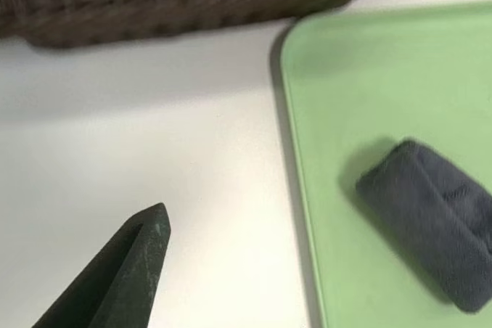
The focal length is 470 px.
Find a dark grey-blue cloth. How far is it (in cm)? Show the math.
Location: (449, 223)
Edge pixels: (411, 254), (483, 188)
Size in the image = √((483 - 411)² + (254 - 188)²) = 98 px
Actual size ≈ 6.2 cm
Depth = focal length × actual size / size in the image = 470 × 6.2 / 98 = 29.7 cm
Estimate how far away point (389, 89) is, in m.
0.350
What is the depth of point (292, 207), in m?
0.336
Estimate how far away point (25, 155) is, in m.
0.320
